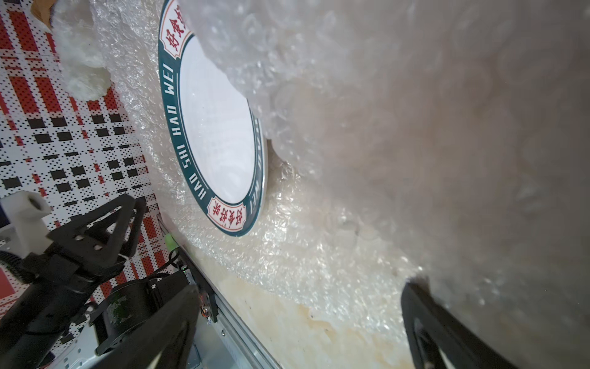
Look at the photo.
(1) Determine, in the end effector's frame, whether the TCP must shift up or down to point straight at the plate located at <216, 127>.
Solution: up
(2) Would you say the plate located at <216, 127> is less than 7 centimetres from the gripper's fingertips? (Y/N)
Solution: N
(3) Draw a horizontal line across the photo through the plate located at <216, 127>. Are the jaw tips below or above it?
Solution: below
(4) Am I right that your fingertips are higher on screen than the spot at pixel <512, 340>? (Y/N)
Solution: Y
